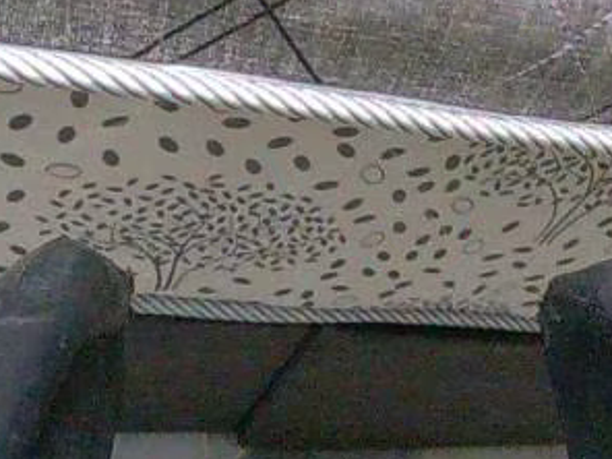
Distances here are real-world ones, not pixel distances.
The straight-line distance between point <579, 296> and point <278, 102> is 16 centimetres.
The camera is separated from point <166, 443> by 56 centimetres.
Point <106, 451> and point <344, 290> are 27 centimetres apart.
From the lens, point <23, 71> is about 22 centimetres away.
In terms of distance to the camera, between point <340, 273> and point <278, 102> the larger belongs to point <340, 273>.
